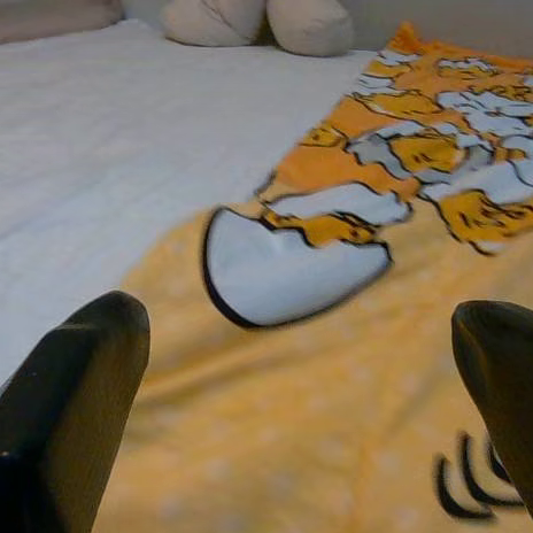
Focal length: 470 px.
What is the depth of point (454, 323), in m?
0.107
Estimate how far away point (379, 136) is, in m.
0.593
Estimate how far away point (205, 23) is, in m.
1.089
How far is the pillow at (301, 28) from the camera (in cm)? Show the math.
Real size ≈ 18.4 cm
Endpoints: (271, 28), (352, 28)
Size in pixels = 352 − 271 = 81 px
Distance from the camera = focal length × real size ÷ size in pixels = 470 × 18.4 ÷ 81 = 106.8 cm
